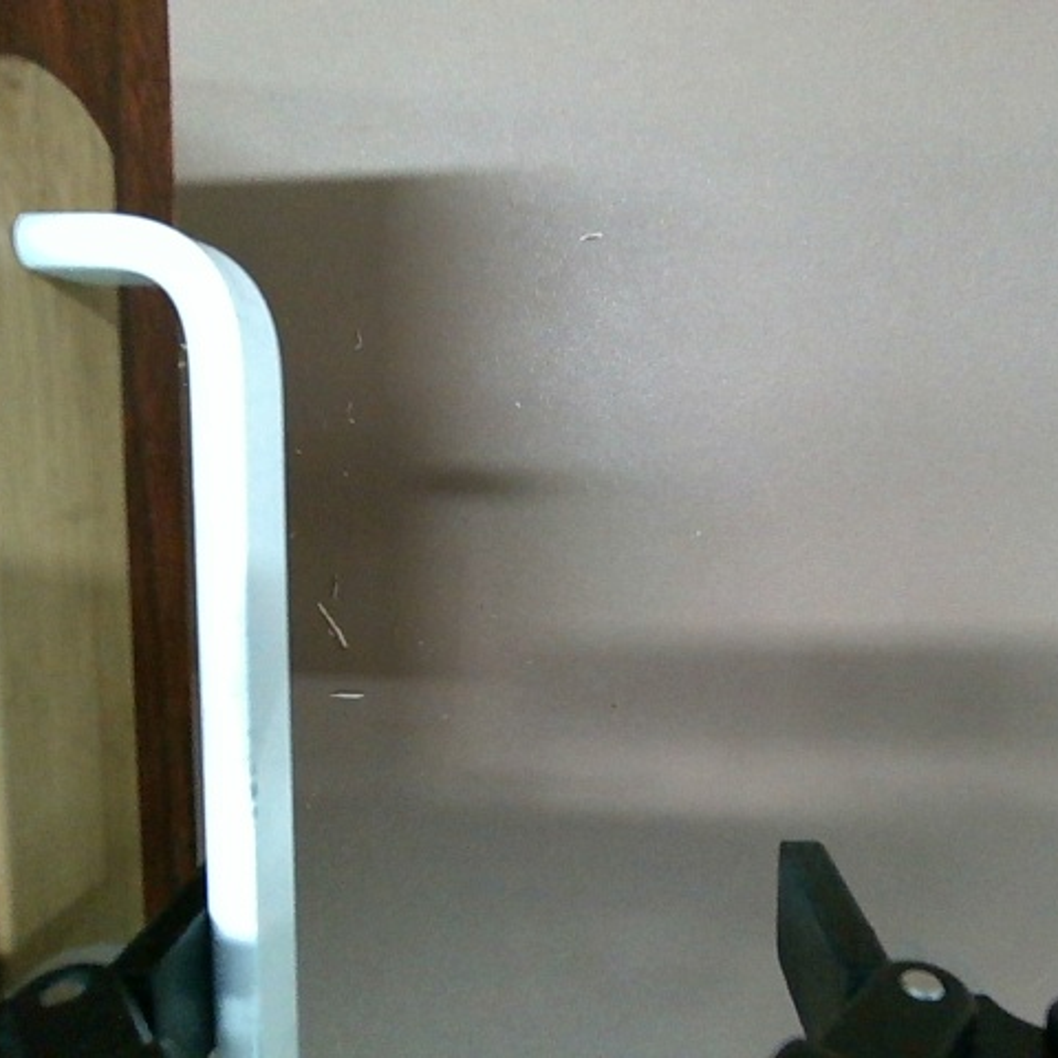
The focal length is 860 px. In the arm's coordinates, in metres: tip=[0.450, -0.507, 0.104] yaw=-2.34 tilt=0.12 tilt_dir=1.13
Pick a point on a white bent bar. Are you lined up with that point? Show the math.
White bent bar: at (87, 247)
Spot straight below the gripper: (590, 688)
Error right in the image ≈ -0.053 m
Error up in the image ≈ 0.108 m
Image right, in the arm's axes = (cos(yaw), sin(yaw)) = (cos(-2.34), sin(-2.34)) = (-0.696, -0.718)
Image up, in the arm's axes = (-sin(yaw), cos(yaw)) = (0.718, -0.696)
Move = error right · image right + error up · image up = -0.053 · (-0.696, -0.718) + 0.108 · (0.718, -0.696) = (0.114, -0.037) m
Target = tip + move = (0.450, -0.507) + (0.114, -0.037) = (0.564, -0.544) m
Distance to move = √(0.114² + (-0.037)²) = 0.120 m
Lined up (within 0.02 m)? 0.120 ≥ 0.02, so no
